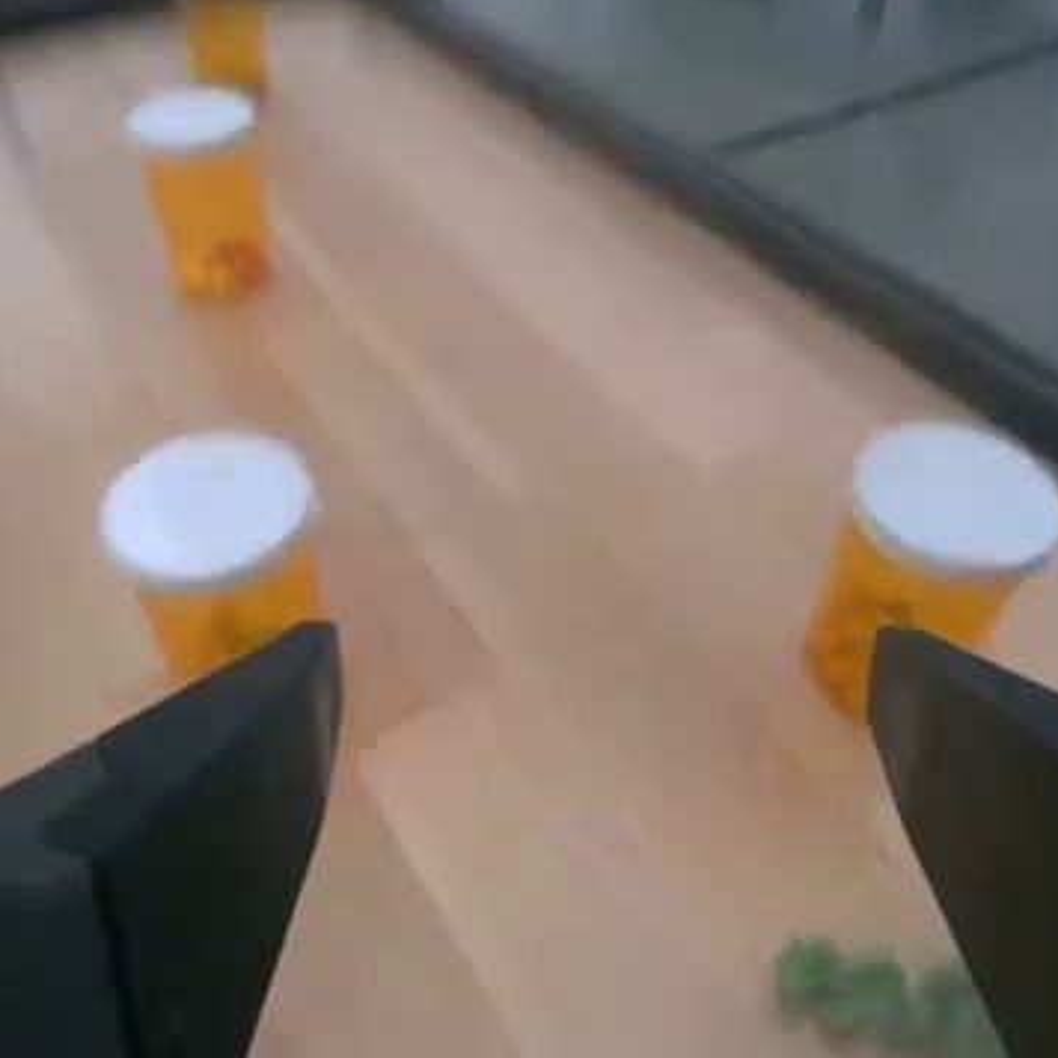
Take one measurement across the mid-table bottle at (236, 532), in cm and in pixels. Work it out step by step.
Real span ≈ 4.0 cm
Endpoints: (136, 581), (315, 494)
Apparent span = √((315 - 136)² + (581 - 494)²) = 199 px
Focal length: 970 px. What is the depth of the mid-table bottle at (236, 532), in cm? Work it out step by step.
Depth = focal length × real span / apparent span = 970 × 4.0 / 199 = 19.5 cm
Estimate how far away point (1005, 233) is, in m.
2.139
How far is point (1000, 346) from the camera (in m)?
0.332
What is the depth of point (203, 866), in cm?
7.2
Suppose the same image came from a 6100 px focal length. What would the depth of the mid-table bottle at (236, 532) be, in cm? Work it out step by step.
Depth = focal length × real span / apparent span = 6100 × 4.0 / 199 = 122.6 cm
